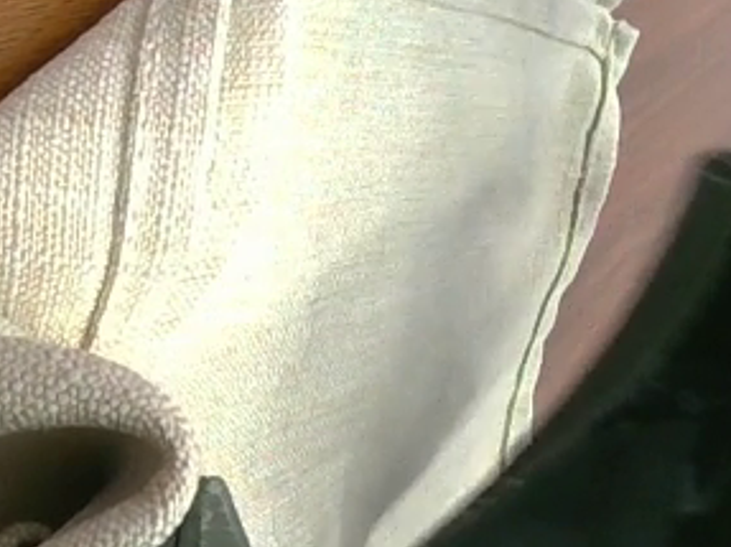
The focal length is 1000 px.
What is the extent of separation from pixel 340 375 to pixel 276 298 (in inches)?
1.34

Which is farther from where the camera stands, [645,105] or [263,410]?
[645,105]

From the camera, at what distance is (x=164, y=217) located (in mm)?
127

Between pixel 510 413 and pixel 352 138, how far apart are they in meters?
0.14

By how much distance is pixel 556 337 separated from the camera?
33.5 cm

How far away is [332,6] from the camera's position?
0.16m

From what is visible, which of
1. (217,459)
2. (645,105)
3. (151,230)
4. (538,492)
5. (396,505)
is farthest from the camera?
(645,105)

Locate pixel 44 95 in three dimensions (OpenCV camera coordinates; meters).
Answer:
(-0.037, -0.020, 0.111)

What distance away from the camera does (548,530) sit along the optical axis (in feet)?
0.71

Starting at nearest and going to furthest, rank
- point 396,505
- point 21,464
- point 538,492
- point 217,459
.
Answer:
1. point 21,464
2. point 217,459
3. point 538,492
4. point 396,505

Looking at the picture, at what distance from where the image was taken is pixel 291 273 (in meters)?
0.17

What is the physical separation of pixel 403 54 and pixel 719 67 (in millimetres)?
291

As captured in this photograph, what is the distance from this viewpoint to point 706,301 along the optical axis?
19.8 cm

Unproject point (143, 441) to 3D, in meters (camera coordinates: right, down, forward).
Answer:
(-0.023, 0.018, 0.103)

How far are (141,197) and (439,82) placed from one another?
92 mm

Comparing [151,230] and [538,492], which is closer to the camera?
[151,230]

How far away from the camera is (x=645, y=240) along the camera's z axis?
41.0cm

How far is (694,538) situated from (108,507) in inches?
6.46

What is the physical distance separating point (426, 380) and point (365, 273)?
0.162ft

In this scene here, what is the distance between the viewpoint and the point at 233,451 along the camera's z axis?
0.17 m

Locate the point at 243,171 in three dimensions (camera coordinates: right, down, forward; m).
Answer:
(-0.018, -0.015, 0.144)

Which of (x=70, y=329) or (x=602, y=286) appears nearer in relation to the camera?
(x=70, y=329)

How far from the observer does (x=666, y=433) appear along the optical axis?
211mm
